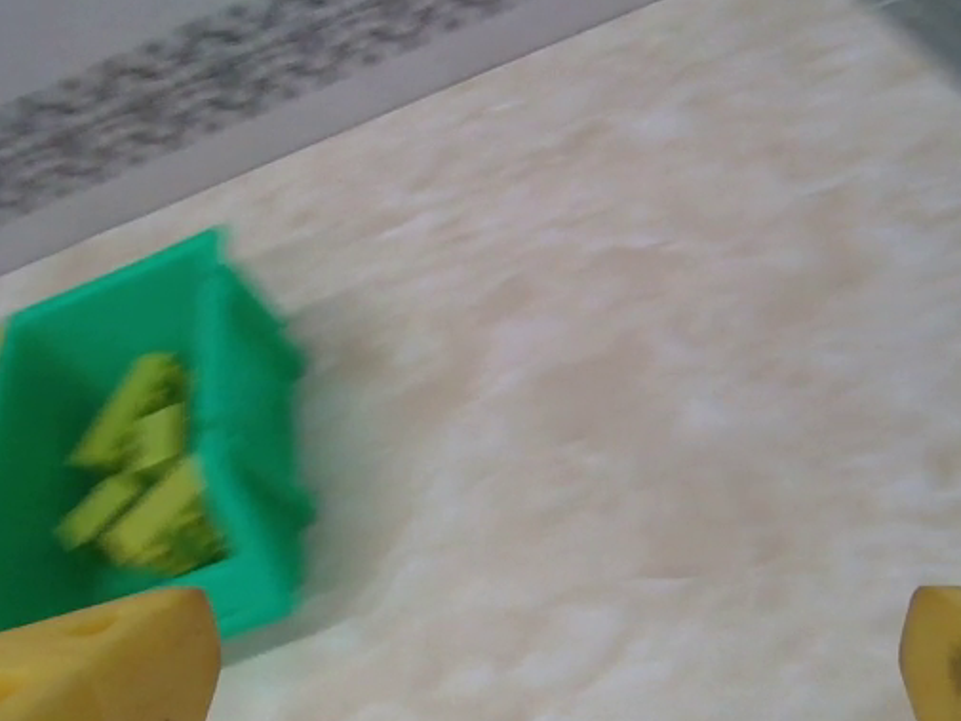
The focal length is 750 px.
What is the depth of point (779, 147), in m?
0.391
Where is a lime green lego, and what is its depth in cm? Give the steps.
Position in the image: (118, 491)
Endpoints: (65, 544), (131, 478)
Span in the image = √((131 - 65)² + (544 - 478)²) = 93 px
True span ≈ 4.0 cm
Depth = focal length · true span / span in the image = 750 · 4.0 / 93 = 32.3 cm
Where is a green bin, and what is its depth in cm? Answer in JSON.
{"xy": [181, 301], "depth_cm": 37.0}
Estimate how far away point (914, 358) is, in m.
0.295
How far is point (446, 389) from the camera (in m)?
0.359
